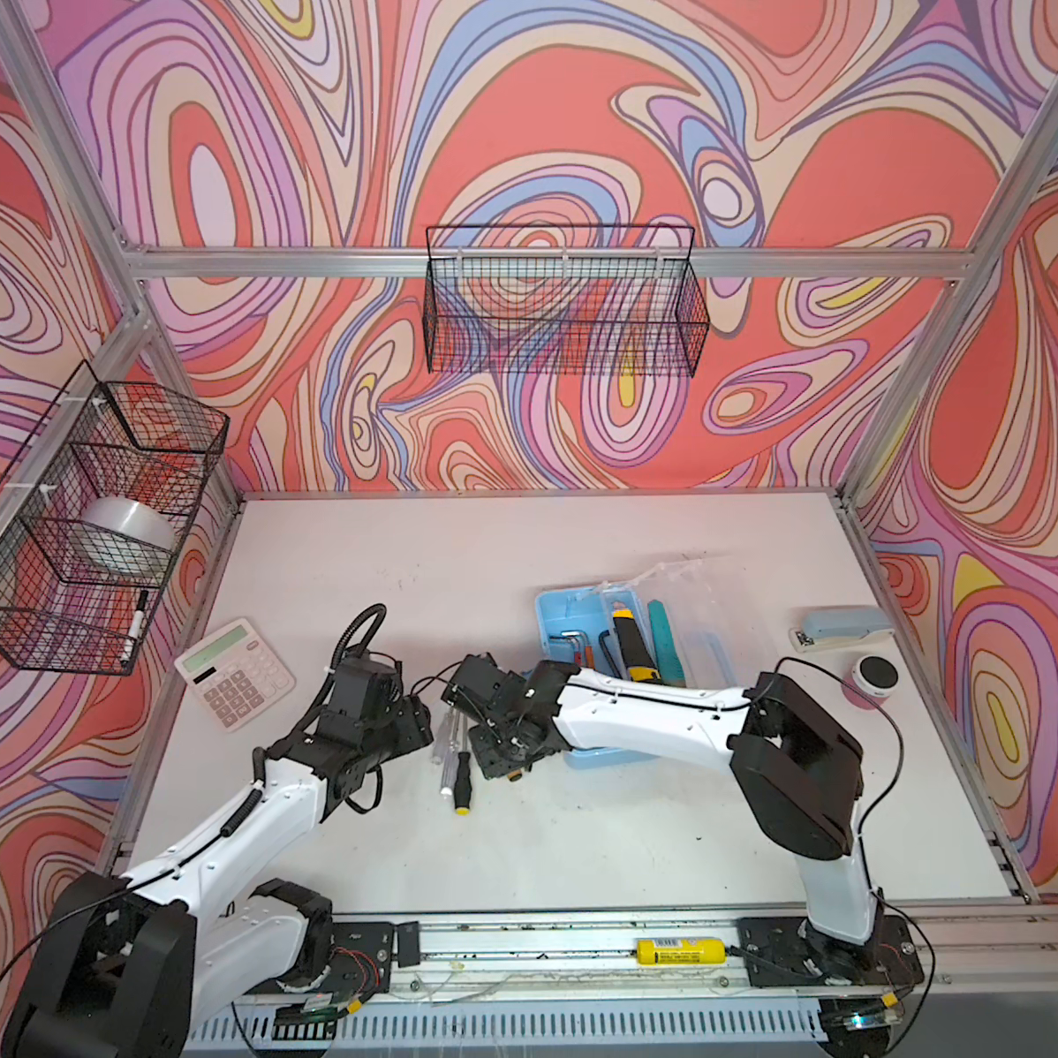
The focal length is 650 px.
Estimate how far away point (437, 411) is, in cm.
115.2
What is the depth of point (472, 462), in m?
1.230
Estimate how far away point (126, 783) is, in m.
0.931
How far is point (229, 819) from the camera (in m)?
0.512
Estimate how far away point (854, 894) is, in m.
0.580
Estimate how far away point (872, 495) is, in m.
1.227
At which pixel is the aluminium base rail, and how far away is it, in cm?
(1037, 951), 76.9 cm
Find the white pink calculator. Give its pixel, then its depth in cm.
(238, 675), 96.5 cm
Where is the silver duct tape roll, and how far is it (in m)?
(130, 540), 0.711 m
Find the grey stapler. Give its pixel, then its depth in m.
(825, 627), 0.984 m
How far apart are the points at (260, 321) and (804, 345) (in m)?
0.873
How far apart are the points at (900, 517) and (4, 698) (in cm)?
132.3
